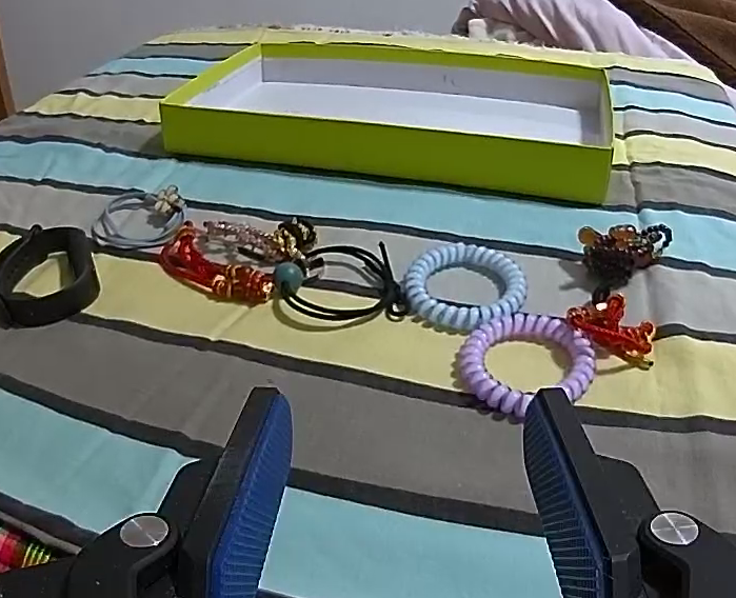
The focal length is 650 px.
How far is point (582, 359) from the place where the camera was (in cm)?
23.1

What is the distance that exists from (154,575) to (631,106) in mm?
463

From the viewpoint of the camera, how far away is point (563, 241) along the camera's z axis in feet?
1.016

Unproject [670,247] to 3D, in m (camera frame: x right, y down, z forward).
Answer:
(0.149, -0.023, 0.295)

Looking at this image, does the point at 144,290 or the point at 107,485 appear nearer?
the point at 107,485

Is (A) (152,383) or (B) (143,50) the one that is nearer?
(A) (152,383)

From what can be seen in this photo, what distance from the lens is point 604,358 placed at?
242mm

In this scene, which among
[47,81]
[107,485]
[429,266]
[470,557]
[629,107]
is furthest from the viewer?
[47,81]

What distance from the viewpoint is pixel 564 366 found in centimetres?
24.2

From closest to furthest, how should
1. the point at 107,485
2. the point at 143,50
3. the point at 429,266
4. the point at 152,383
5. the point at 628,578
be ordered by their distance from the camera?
the point at 628,578, the point at 107,485, the point at 152,383, the point at 429,266, the point at 143,50

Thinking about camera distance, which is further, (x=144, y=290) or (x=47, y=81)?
(x=47, y=81)

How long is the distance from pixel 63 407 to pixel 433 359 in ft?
0.469

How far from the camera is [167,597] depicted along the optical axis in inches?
2.87

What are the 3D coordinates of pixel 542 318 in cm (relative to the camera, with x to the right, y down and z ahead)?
(7.0, 0.8, 25.3)

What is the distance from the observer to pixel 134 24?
1321mm

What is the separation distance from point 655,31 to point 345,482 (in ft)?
2.343

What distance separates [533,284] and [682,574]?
222 millimetres

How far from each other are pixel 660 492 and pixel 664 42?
25.27 inches

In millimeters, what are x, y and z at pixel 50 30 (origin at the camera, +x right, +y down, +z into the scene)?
(-745, -601, 1276)

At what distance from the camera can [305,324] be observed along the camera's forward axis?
26.5cm

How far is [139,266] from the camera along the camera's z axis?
30.4 cm

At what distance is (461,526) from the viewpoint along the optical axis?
0.608 feet

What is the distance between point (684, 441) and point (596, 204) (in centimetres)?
16.7
